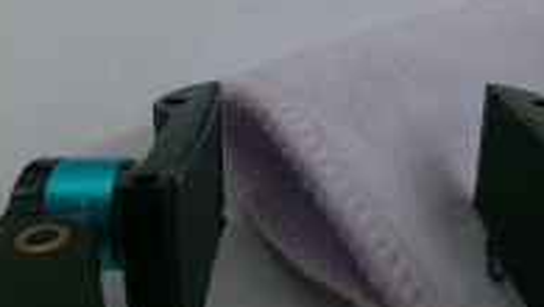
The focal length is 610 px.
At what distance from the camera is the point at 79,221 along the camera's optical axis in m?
0.071

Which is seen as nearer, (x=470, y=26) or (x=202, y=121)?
(x=202, y=121)

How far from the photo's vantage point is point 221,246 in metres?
0.094

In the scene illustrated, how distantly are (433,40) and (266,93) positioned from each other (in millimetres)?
55

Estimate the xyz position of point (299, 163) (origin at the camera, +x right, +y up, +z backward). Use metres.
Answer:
(0.005, -0.001, -0.097)

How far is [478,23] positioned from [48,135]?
106 millimetres

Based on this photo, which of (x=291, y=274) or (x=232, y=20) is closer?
(x=291, y=274)

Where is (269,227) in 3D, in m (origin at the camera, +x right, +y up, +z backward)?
(0.000, -0.011, -0.095)

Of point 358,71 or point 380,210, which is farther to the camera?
point 358,71

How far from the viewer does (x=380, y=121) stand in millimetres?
115

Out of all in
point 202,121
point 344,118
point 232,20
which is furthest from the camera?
point 232,20

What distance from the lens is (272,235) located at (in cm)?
9.4

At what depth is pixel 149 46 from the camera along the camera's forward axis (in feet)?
0.426

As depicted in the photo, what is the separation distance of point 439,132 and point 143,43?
0.065 m

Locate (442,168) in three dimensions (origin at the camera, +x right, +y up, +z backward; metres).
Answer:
(0.031, -0.003, -0.111)

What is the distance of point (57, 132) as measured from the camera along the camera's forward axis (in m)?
0.116

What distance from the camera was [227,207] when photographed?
97 mm

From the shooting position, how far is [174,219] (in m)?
0.071

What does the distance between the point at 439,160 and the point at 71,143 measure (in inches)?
2.71

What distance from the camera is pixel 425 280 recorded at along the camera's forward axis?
0.092 m

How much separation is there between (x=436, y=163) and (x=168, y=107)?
5.1 centimetres

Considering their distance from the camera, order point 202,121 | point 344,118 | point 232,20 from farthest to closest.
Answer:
point 232,20, point 344,118, point 202,121
